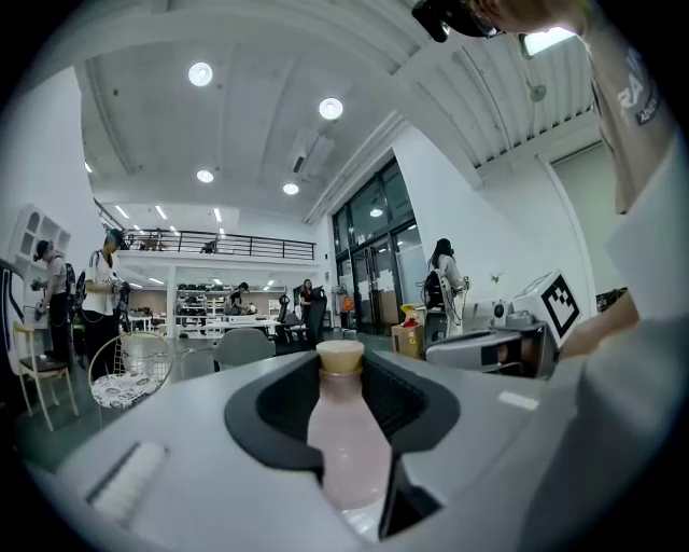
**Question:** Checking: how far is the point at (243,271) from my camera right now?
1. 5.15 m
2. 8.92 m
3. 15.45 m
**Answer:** 1. 5.15 m

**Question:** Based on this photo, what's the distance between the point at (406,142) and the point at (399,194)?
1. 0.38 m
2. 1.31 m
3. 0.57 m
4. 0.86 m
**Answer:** 2. 1.31 m

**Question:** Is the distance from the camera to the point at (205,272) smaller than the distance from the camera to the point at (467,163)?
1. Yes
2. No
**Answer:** 2. No

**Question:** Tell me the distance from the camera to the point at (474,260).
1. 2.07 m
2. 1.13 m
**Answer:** 1. 2.07 m

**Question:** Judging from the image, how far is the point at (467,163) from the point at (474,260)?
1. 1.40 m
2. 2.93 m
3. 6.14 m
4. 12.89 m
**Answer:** 1. 1.40 m

